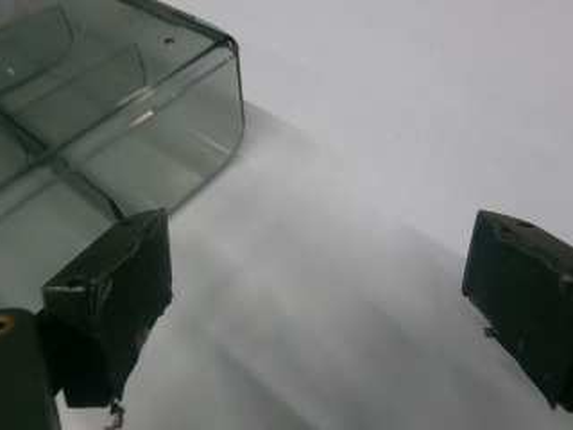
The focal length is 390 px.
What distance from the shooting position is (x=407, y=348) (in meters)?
0.12

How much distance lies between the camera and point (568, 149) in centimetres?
16.5

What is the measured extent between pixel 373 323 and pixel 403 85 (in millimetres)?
123

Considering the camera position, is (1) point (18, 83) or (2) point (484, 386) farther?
(1) point (18, 83)

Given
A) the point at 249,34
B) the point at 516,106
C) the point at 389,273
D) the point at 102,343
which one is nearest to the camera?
the point at 102,343

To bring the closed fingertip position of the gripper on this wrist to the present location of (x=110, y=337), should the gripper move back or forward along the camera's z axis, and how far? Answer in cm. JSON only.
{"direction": "back", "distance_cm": 4.6}

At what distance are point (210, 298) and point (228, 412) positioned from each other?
3.5 centimetres

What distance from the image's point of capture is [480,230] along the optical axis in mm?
91

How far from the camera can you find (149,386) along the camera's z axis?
112 millimetres

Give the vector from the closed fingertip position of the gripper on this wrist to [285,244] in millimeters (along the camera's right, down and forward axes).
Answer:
(-7, 4, 27)

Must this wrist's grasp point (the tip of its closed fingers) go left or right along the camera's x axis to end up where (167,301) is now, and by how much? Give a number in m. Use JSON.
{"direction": "left", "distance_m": 0.035}

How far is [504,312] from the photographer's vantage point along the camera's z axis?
3.30 inches

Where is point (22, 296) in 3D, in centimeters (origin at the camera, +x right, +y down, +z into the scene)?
(-8.6, 2.7, 12.5)

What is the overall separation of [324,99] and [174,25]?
75 mm

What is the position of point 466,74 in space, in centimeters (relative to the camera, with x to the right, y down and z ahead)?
(9.0, -7.1, 19.6)

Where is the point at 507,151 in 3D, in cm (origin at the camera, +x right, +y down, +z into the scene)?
(9.3, -2.7, 16.5)

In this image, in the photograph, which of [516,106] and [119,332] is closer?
[119,332]

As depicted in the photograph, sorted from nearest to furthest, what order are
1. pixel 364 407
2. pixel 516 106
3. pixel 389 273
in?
pixel 364 407
pixel 389 273
pixel 516 106

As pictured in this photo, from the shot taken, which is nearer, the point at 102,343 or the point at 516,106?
the point at 102,343

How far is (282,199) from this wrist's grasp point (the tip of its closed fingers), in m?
0.04

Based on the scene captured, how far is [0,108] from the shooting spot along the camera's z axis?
0.18 metres

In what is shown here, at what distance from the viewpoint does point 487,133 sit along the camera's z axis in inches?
6.74

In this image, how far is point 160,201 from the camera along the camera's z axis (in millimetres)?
148

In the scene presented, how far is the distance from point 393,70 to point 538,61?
7.6 cm

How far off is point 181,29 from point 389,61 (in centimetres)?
11.1

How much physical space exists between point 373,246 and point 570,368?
2.95 inches

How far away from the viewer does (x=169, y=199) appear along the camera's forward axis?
5.85 inches
